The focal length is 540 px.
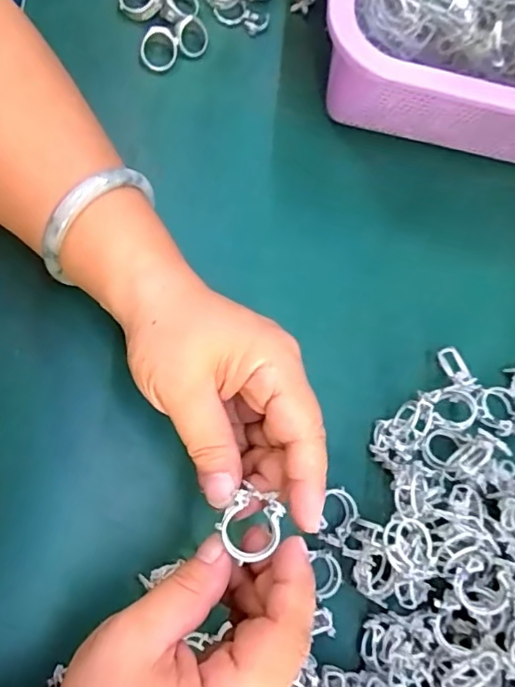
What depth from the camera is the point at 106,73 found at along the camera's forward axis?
34.2 cm

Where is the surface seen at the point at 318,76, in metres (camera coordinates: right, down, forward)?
(0.035, -0.178, 0.393)

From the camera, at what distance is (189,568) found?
0.706 feet

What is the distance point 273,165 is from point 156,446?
190mm

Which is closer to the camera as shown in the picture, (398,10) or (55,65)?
(55,65)

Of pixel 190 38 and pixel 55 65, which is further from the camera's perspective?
pixel 190 38

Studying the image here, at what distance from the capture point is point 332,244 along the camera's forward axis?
14.04 inches

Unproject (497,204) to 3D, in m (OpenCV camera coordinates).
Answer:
(0.152, -0.090, 0.406)

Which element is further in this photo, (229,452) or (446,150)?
(446,150)

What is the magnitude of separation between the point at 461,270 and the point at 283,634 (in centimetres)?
27.6

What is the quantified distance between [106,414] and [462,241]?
258 mm

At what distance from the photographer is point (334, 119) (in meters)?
0.38

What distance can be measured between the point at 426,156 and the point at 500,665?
0.995 ft

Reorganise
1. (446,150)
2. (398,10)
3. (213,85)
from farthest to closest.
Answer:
(446,150), (213,85), (398,10)

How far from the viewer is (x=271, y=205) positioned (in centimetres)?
34.8

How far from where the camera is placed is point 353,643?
0.988 feet

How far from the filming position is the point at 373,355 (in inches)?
13.96

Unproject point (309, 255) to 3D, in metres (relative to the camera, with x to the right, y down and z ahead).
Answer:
(0.027, -0.052, 0.349)

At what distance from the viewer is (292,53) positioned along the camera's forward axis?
0.39 meters

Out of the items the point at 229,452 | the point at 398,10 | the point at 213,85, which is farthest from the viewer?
the point at 213,85

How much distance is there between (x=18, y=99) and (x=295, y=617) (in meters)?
0.26

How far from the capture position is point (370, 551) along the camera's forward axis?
11.55 inches

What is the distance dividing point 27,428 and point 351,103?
0.885 ft
